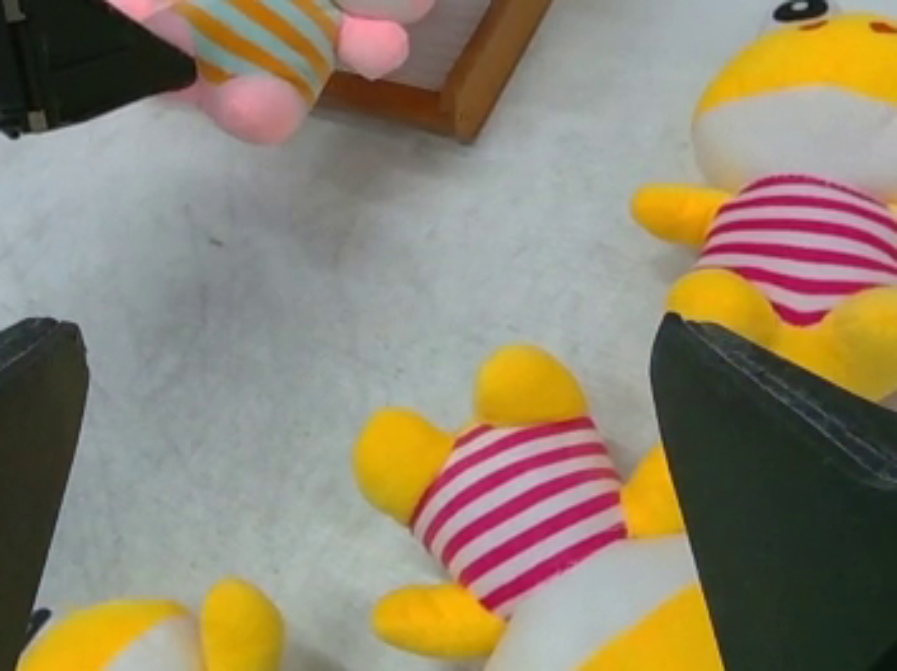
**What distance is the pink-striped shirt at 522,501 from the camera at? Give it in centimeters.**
approximately 36.1 cm

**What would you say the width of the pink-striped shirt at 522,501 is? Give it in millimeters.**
approximately 76 mm

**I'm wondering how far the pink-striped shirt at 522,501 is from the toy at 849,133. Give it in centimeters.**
approximately 19.3 cm

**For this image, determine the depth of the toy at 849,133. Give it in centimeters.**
approximately 39.1 cm

